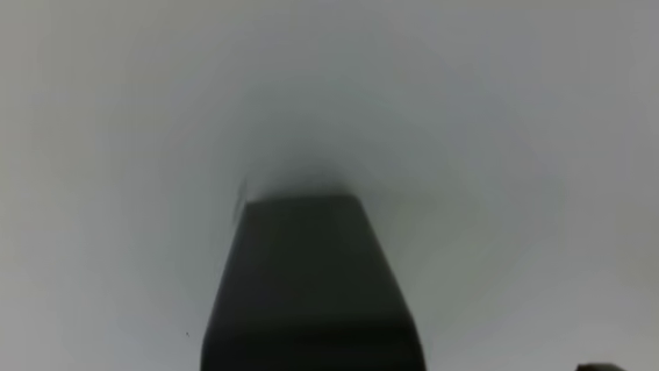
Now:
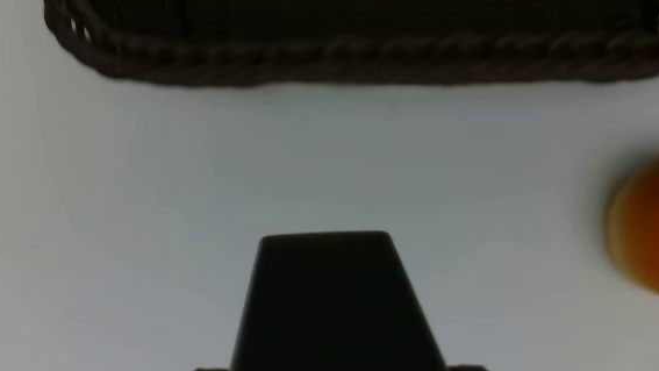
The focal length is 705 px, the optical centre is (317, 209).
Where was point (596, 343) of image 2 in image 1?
out of view
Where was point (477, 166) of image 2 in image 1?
out of view
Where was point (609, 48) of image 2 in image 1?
out of view
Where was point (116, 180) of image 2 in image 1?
out of view
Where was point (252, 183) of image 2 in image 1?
out of view
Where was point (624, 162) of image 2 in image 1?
out of view
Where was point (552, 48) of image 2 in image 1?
out of view
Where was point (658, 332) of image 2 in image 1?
out of view
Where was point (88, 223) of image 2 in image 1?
out of view
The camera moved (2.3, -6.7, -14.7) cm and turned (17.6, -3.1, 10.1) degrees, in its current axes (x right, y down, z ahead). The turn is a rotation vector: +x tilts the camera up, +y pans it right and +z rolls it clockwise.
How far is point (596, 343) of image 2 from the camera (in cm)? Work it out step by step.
Same point in image 1: out of view, so can't triangulate
Depth by eye ≈ 35.1 cm
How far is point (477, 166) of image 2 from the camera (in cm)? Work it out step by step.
Same point in image 1: out of view, so can't triangulate
Depth by eye ≈ 35.4 cm
